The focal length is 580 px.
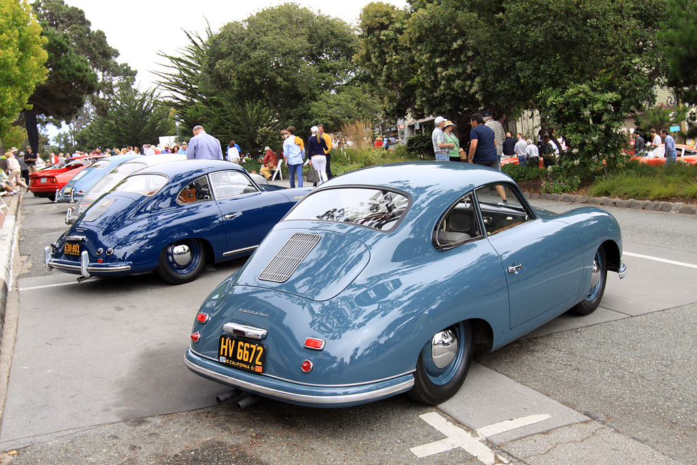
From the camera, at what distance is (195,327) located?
13.3ft

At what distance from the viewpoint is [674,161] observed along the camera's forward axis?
49.0 feet

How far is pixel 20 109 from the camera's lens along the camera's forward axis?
28.2 meters

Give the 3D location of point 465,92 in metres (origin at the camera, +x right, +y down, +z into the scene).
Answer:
(4.41, -5.26, 21.80)

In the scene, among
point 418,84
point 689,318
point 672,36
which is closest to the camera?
point 689,318

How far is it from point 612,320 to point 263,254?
327 centimetres

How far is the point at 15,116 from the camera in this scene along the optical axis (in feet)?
93.0

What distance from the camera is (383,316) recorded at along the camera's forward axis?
3.47 meters

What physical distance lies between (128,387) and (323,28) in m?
40.3

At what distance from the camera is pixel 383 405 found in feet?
12.8

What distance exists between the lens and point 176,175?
7.92 metres

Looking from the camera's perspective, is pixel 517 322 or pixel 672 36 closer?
pixel 517 322

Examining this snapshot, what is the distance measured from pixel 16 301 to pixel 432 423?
5.96 meters

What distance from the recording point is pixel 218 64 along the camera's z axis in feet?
130

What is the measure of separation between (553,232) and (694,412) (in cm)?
167

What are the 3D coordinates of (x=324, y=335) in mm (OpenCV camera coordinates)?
(-141, 599, 3385)

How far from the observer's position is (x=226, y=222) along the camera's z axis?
792 centimetres

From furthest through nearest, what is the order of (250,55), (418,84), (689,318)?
(250,55) → (418,84) → (689,318)

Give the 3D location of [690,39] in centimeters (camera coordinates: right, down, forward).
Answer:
(739, -416, 1255)

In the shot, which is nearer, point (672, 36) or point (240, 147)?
point (672, 36)

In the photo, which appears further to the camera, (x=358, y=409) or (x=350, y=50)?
(x=350, y=50)

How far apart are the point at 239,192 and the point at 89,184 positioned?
9.61 metres

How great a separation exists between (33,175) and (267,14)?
23131 mm
